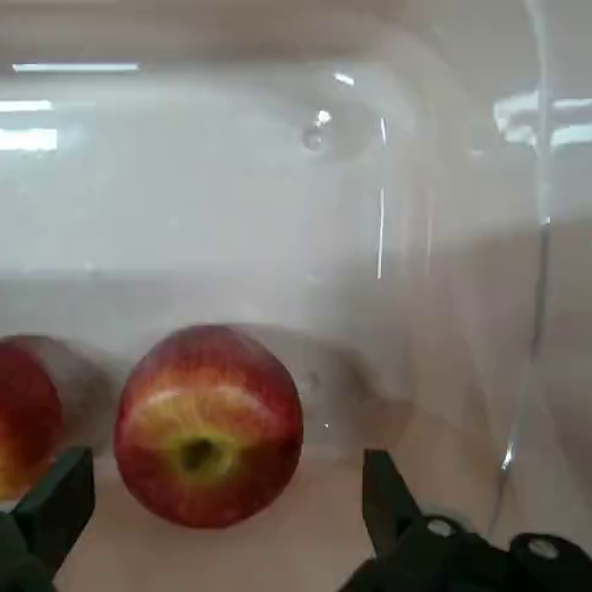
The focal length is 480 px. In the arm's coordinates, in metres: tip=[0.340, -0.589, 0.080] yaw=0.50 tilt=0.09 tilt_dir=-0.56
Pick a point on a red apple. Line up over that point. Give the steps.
Red apple: at (209, 434)
Where the gripper would land: (231, 437)
Gap right in the picture: about -0.008 m
Gap up in the picture: about 0.001 m
Picture right, in the arm's axes = (cos(yaw), sin(yaw)) = (cos(0.50), sin(0.50)) = (0.878, 0.479)
Picture up, in the arm's axes = (-sin(yaw), cos(yaw)) = (-0.479, 0.878)
Move = gap right * picture right + gap up * picture up = -0.008 * (0.878, 0.479) + 0.001 * (-0.479, 0.878) = (-0.008, -0.003) m
New position = tip + move = (0.340, -0.589) + (-0.008, -0.003) = (0.332, -0.592) m
Length of the move = sqrt((-0.008)^2 + (-0.003)^2) = 0.009 m
Already lined up (within 0.02 m)? 0.009 < 0.02, so yes
